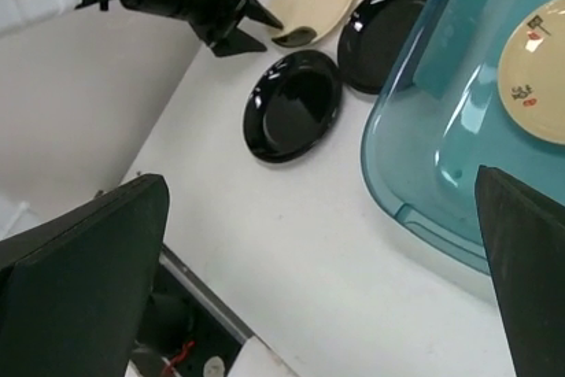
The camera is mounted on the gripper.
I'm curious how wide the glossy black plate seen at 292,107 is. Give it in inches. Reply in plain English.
The true width of the glossy black plate seen at 292,107 is 5.7 inches.

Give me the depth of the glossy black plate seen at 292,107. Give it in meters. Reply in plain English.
Relative to the camera, the glossy black plate seen at 292,107 sits at a depth of 0.663 meters.

